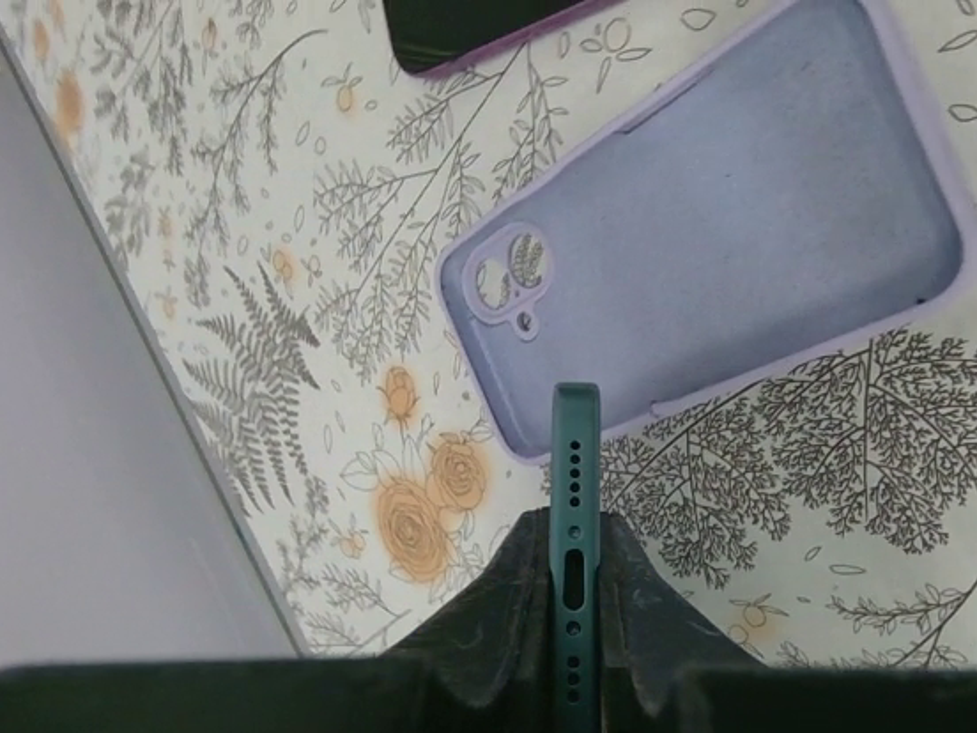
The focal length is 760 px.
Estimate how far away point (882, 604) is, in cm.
19.6
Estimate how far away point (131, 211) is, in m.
0.379
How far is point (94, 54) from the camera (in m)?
0.364
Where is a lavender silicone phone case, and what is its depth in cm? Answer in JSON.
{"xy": [751, 229], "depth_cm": 19.3}
